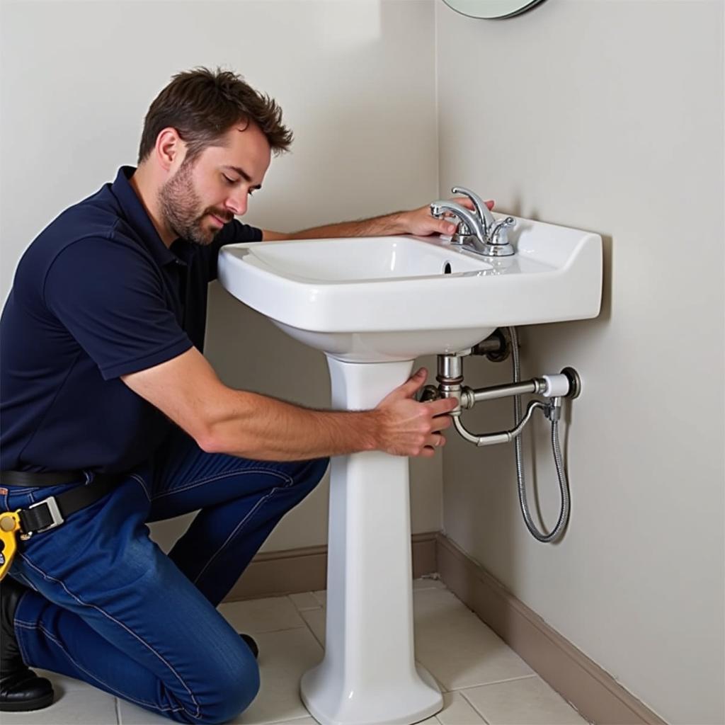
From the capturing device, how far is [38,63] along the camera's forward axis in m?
1.99

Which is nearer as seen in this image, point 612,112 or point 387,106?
point 612,112

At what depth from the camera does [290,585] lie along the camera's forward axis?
7.66 feet

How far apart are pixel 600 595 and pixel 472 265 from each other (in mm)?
587

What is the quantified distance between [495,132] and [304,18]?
470mm

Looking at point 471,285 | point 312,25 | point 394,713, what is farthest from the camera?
point 312,25

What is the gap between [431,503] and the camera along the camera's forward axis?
2406 mm

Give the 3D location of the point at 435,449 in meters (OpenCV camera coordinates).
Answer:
(0.16, 0.20, 2.38)

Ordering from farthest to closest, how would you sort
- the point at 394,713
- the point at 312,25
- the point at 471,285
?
the point at 312,25 → the point at 394,713 → the point at 471,285

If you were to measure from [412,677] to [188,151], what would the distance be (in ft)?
3.16

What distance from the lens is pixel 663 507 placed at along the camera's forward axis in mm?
1552

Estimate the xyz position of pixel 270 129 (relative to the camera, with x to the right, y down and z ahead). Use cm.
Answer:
(-15, -39, 175)

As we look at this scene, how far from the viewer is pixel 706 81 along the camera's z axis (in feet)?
4.51

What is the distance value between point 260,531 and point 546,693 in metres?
0.59

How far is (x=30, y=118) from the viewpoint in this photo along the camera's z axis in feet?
6.58

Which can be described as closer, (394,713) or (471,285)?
(471,285)

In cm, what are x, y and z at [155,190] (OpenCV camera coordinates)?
(-34, -28, 173)

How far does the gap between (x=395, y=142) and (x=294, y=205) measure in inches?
10.1

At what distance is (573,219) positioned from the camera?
173 cm

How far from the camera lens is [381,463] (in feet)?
5.67

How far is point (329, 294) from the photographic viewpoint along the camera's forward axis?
1468 mm

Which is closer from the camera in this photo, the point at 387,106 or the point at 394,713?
the point at 394,713

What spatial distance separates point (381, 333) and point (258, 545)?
64 cm
